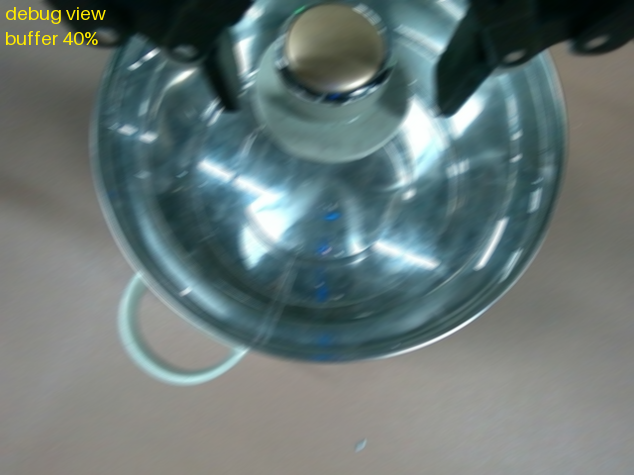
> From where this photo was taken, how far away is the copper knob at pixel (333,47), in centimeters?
14.3
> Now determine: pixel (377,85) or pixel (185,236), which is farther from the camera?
pixel (185,236)
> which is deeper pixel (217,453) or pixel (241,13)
pixel (217,453)
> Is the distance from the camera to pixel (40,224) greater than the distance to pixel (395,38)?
yes
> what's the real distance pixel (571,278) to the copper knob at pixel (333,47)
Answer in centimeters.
28.7
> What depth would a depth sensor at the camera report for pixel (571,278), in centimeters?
31.4
